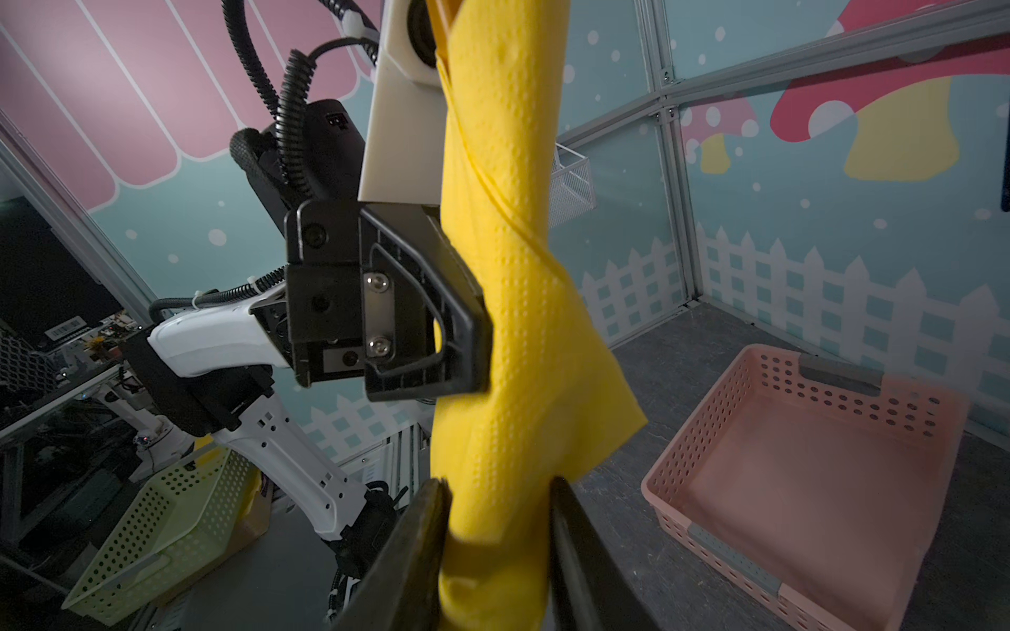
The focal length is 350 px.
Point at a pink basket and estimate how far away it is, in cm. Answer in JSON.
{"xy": [797, 480], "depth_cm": 43.9}
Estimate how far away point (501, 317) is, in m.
0.064
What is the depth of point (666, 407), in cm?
60.3
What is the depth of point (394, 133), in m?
0.132
